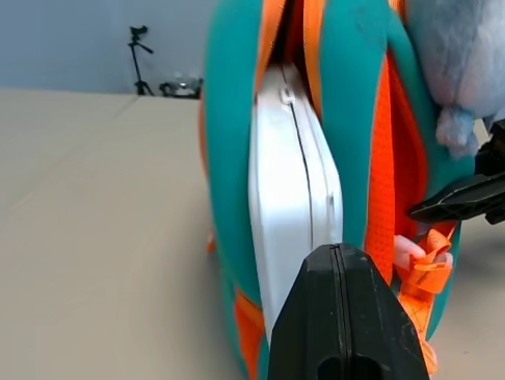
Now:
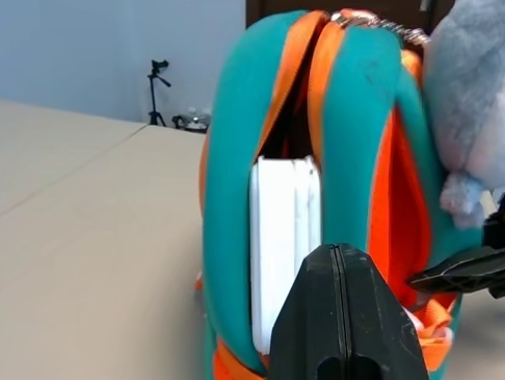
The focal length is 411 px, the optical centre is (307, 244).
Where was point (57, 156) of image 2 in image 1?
[56, 136]
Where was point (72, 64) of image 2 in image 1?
[49, 39]
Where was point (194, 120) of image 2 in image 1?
[182, 86]
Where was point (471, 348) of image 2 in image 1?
[473, 275]
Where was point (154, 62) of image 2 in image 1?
[133, 29]
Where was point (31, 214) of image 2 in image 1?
[42, 195]
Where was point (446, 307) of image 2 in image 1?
[446, 235]
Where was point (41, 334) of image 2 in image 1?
[73, 304]
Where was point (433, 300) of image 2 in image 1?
[434, 229]
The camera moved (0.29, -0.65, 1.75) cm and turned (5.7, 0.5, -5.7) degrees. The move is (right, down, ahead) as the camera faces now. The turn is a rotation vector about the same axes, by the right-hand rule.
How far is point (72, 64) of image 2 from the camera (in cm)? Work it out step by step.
Same point in image 1: (49, 39)
Lens distortion: small
Without the rotation = (49, 39) rotated by (-5.7, -0.5, 5.7) degrees = (75, 64)
Disparity in x = 75 - 72 = 3 px, too small to triangulate
Depth by eye ≈ 177.9 cm
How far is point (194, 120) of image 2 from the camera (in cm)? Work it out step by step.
Same point in image 1: (182, 86)
Lens distortion: small
Without the rotation = (182, 86) rotated by (-5.7, -0.5, 5.7) degrees = (196, 120)
Disparity in x = 196 - 194 = 2 px, too small to triangulate
Depth by eye ≈ 232.2 cm
